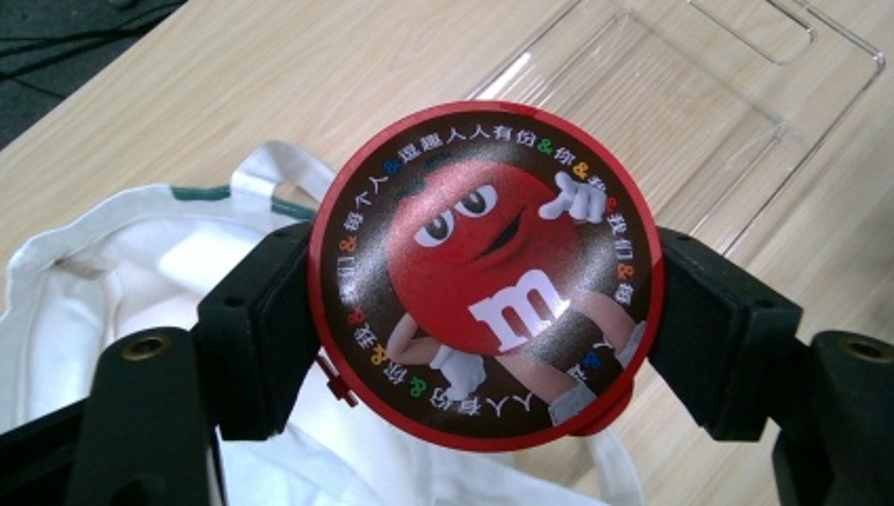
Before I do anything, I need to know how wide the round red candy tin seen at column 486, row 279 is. 6.5 centimeters.
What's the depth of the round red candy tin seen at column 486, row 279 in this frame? 8.3 centimeters.
